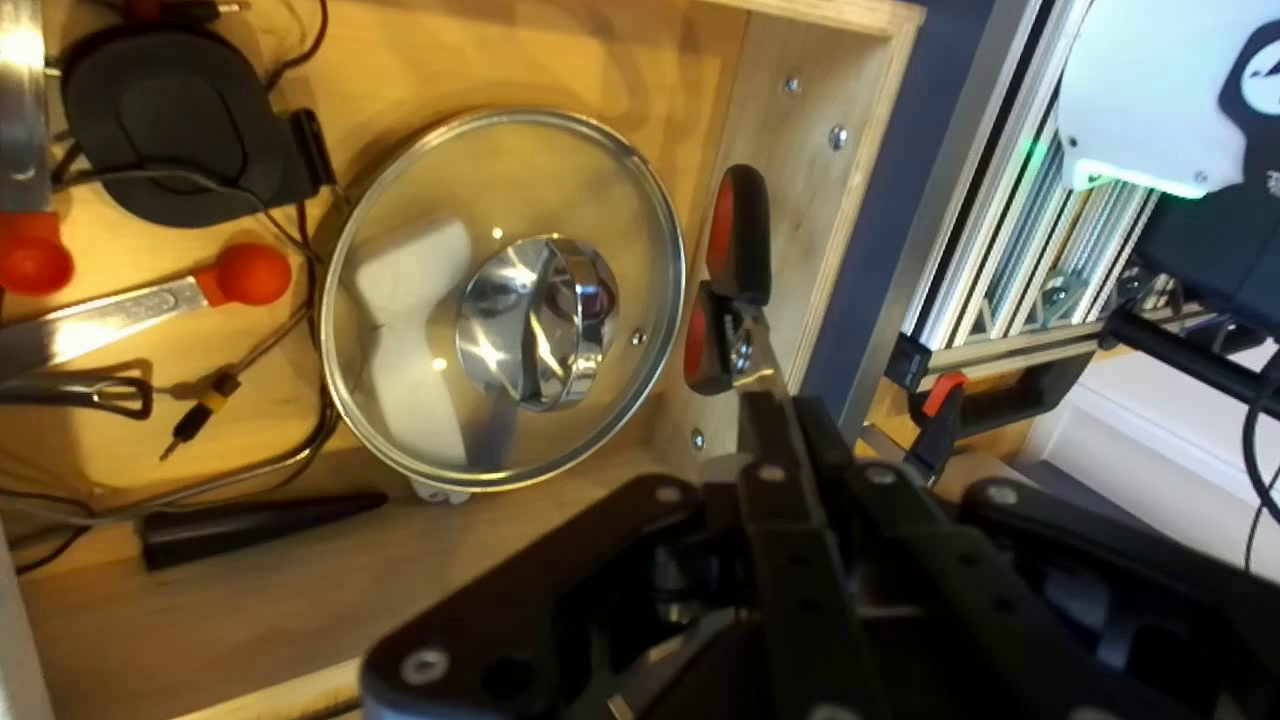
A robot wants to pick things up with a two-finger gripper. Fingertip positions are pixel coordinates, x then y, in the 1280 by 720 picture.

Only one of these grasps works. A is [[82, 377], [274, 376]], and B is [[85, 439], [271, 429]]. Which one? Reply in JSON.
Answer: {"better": "B", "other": "slips"}

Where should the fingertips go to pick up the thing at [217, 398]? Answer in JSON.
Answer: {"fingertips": [[174, 395], [214, 426]]}

